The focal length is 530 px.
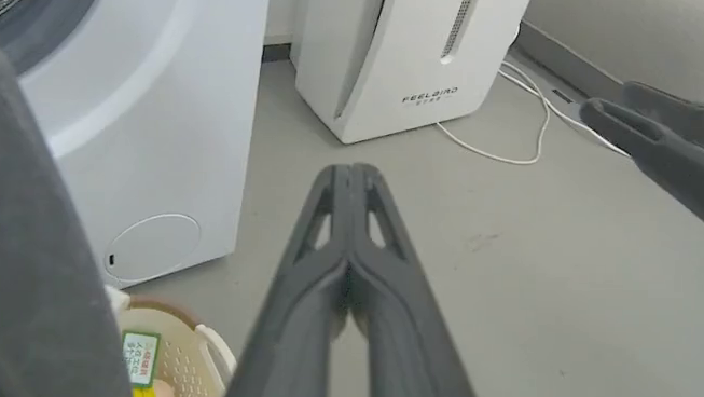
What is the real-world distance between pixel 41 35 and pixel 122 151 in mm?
135

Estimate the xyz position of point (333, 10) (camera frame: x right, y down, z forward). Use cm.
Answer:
(-3.4, -33.3, 90.9)

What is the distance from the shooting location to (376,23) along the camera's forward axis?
34.10 inches

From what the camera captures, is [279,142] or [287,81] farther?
[287,81]

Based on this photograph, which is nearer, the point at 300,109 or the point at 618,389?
the point at 618,389

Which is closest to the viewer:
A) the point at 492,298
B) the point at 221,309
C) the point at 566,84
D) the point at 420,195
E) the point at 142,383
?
the point at 142,383

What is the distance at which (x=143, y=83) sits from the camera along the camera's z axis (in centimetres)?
48.7

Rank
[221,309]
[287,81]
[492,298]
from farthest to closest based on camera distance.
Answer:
[287,81]
[492,298]
[221,309]

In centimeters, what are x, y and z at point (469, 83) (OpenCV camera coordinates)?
(24.4, -24.0, 108.4)

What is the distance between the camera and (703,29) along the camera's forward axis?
3.409 ft

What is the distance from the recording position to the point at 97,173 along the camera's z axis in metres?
0.525

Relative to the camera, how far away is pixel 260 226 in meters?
0.831

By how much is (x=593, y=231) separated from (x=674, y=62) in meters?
0.449

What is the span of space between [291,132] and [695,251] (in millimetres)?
818

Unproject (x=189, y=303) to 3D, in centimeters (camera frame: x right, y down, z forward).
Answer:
(-21.2, 13.6, 70.4)

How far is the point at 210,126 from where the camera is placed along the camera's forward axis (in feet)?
1.851

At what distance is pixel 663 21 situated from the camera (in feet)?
3.602

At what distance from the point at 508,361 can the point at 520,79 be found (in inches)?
34.21

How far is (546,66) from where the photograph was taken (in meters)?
1.401

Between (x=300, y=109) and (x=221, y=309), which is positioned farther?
(x=300, y=109)

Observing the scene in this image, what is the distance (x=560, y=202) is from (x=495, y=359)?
0.418 metres

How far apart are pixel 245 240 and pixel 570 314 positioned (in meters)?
0.518

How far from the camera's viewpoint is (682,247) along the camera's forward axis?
101.5cm
